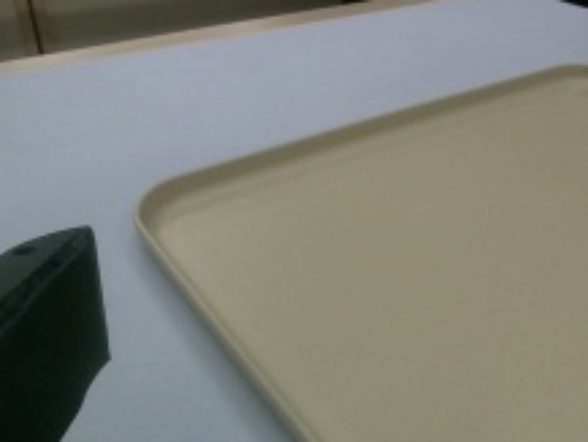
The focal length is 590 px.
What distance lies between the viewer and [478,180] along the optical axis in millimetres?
310

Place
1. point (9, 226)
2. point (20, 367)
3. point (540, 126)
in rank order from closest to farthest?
point (20, 367) < point (9, 226) < point (540, 126)

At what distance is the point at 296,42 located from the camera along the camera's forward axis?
20.15 inches

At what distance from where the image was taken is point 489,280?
9.59 inches

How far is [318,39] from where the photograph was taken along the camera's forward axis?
517 mm

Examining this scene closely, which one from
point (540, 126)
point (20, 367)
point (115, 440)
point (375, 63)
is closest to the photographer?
point (20, 367)

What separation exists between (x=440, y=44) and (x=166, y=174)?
29.8cm

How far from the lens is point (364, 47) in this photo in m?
0.499

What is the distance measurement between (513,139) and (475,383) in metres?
0.193

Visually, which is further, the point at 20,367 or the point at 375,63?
the point at 375,63

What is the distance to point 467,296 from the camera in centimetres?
23.6

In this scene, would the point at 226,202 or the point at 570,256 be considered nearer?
the point at 570,256

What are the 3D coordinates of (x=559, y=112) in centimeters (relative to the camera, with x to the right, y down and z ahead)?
(17.7, -7.2, 38.0)

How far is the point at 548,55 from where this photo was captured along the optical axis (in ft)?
1.585

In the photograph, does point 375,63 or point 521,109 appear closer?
point 521,109

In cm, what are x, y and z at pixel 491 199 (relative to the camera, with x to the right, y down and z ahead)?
(10.0, -1.1, 29.3)

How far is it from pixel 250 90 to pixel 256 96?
0.46 inches

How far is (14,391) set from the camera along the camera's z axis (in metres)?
0.071

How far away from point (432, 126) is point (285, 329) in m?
0.193

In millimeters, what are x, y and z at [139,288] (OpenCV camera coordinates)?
(-63, 28, 246)

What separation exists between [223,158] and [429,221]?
125 mm

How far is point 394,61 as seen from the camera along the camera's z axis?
0.470 metres

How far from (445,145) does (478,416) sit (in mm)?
189
